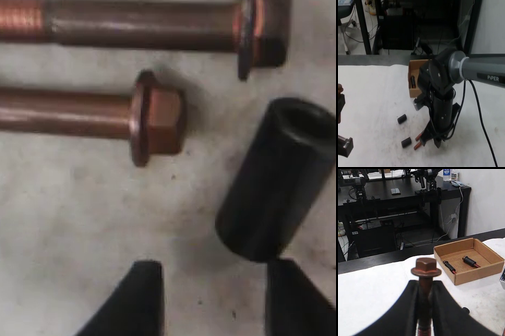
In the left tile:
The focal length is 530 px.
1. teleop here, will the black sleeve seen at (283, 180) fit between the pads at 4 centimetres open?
yes
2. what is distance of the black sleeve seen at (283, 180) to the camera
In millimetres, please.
119 millimetres
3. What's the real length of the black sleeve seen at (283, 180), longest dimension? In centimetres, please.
4.0 centimetres
